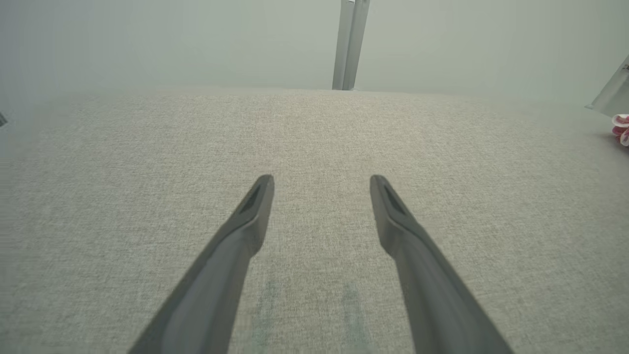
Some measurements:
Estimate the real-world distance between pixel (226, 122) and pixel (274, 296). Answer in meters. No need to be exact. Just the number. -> 0.21
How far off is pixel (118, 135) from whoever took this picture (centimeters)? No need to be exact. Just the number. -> 25
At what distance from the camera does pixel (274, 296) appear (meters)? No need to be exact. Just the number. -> 0.14
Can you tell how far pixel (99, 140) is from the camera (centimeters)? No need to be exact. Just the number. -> 24
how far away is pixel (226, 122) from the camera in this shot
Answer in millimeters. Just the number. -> 279
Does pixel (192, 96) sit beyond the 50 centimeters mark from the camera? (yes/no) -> no
